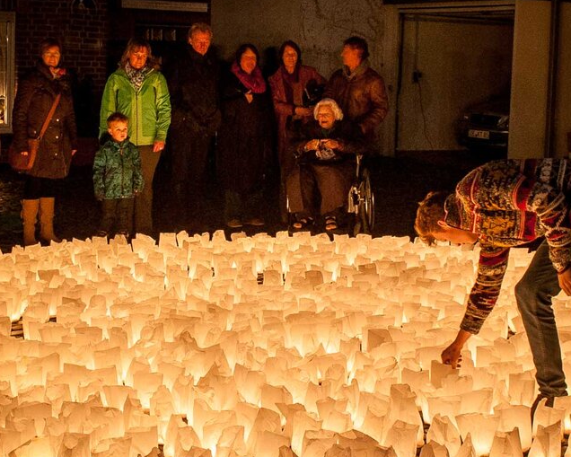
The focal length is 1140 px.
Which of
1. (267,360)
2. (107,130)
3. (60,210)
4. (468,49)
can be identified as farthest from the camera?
(468,49)

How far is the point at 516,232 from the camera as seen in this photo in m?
4.83

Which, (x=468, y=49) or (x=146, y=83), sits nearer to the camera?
(x=146, y=83)

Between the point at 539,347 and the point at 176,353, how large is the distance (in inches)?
76.7

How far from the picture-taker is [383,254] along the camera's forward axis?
9.38 metres

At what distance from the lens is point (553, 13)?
57.4 feet

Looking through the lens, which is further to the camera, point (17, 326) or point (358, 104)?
point (358, 104)

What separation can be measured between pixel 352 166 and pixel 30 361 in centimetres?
537

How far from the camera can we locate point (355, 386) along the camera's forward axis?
5353mm

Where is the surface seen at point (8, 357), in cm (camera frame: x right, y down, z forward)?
(-151, 70, 619)

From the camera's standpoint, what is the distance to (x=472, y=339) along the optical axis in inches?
258

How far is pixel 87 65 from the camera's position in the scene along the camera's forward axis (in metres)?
19.7

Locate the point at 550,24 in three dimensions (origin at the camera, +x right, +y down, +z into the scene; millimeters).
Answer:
(4091, -3142, 17561)

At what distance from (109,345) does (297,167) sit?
4893 millimetres

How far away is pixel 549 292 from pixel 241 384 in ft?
5.11

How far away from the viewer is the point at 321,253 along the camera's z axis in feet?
30.7

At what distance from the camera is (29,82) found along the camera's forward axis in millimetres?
10198

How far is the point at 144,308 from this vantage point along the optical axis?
7184mm

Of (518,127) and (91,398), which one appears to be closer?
(91,398)

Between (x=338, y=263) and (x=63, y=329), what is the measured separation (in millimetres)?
2810

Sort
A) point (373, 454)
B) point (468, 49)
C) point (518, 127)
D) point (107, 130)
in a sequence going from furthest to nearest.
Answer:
point (468, 49) → point (518, 127) → point (107, 130) → point (373, 454)

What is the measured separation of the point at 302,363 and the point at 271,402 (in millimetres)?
596

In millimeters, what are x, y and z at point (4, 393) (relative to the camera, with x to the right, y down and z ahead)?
(-1390, 818, 5632)
